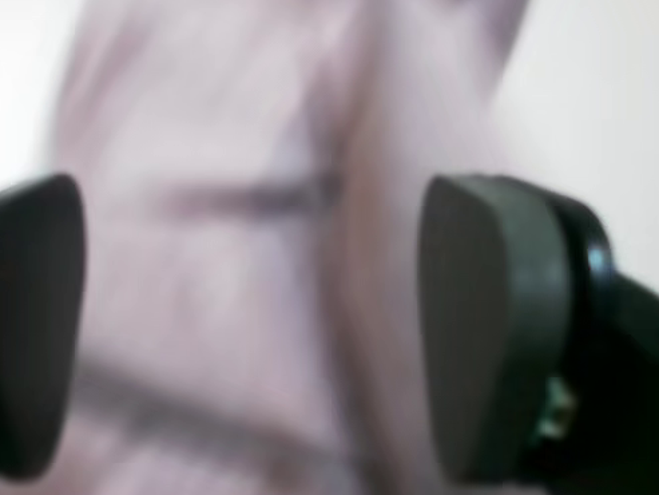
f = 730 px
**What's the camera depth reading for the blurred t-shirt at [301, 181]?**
The depth is 9.3 inches.

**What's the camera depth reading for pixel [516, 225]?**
The depth is 3.4 inches.

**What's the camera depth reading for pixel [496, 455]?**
The depth is 3.5 inches.

